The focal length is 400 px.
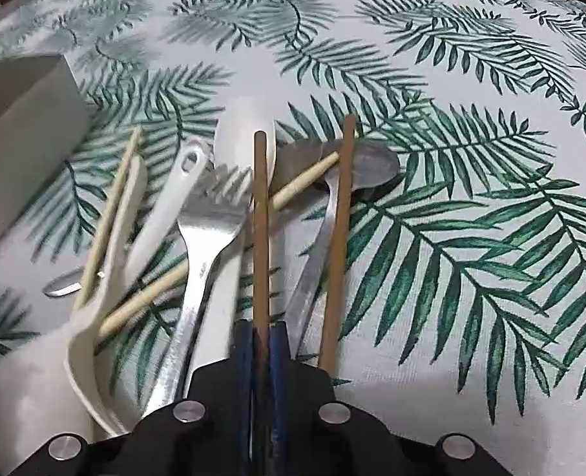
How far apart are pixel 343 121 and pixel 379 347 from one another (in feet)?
0.422

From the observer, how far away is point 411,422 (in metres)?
0.119

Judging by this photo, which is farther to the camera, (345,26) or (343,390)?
(345,26)

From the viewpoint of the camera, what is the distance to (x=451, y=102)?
22.4 centimetres

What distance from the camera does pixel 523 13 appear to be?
333 mm

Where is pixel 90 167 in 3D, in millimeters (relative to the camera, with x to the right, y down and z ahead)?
(-118, -42, 209)

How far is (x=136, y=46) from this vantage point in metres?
0.315

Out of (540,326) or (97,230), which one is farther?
(97,230)

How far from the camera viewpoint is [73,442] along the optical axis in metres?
0.062

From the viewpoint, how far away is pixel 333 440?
2.92 inches

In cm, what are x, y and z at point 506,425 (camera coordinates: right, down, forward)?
(7.6, 6.5, 11.3)

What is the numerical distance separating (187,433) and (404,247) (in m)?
0.119

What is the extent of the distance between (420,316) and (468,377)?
30 mm

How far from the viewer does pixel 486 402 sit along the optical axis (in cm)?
12.0

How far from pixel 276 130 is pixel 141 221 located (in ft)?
0.291

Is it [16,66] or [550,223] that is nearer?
[550,223]

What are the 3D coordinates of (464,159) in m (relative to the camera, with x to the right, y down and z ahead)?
(0.090, -0.041, 0.192)

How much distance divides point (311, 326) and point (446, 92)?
0.588 ft

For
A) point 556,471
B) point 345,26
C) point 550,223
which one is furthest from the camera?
point 345,26

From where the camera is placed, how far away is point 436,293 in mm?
148

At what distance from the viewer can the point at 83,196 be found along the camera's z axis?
195 mm

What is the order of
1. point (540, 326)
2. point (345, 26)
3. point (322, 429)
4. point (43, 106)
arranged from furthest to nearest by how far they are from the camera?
point (345, 26)
point (43, 106)
point (540, 326)
point (322, 429)

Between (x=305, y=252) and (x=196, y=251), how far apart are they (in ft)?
0.145
